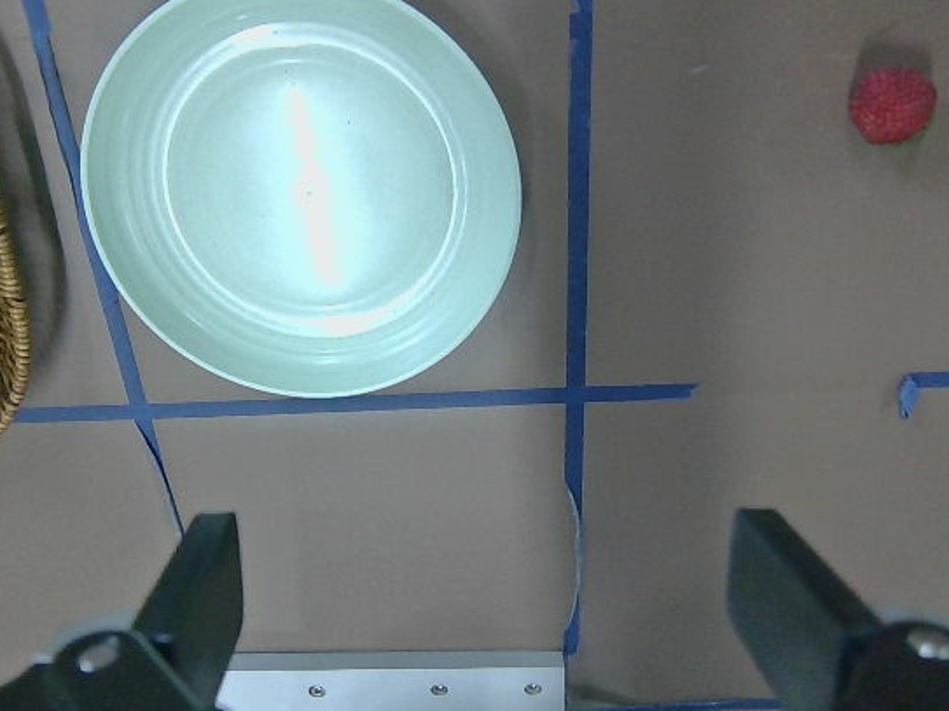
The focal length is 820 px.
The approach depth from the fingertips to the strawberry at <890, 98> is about 8 in.
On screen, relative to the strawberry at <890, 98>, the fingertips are lower.
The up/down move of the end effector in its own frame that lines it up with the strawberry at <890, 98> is 4 in up.
